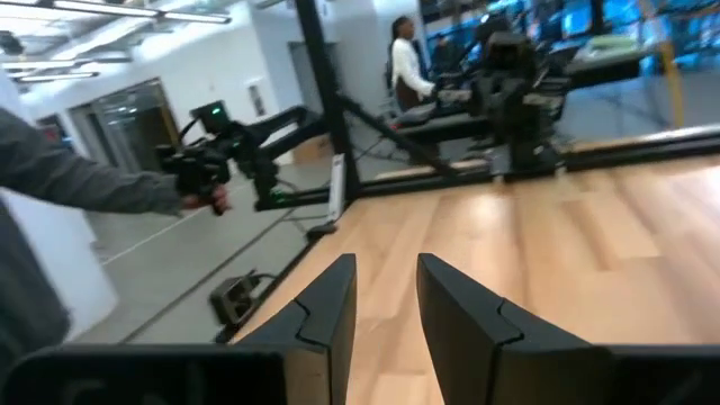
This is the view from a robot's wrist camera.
**What's the range from the camera to point (258, 25)? Use mm. Reply in plain English.**
Close to 5143 millimeters.

**Quick one: point (194, 386) nearer the lens than point (488, 37)? (Y/N)**
Y

**Let me know the depth of point (512, 74). Use mm. Reply in plain English.**
Close to 556 millimeters.

**i need the depth for point (138, 142)
Use mm. Reply in plain English.**
Its depth is about 5031 millimeters.

**How far off is point (692, 294) from whoever took this picture? Use mm. Reply in plain English.**
Depth: 328 millimeters.

